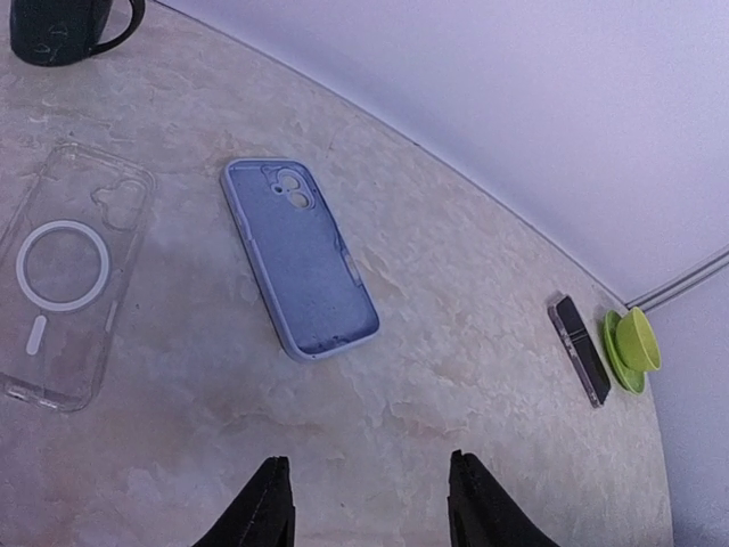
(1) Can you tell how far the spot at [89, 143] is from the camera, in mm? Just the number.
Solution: 213
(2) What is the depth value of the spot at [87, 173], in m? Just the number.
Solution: 0.205
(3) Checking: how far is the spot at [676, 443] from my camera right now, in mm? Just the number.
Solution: 579
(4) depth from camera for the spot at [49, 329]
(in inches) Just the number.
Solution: 6.1
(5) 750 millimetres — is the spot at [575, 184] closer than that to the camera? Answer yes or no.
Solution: Yes
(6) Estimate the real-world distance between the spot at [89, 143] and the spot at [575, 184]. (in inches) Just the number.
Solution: 23.2
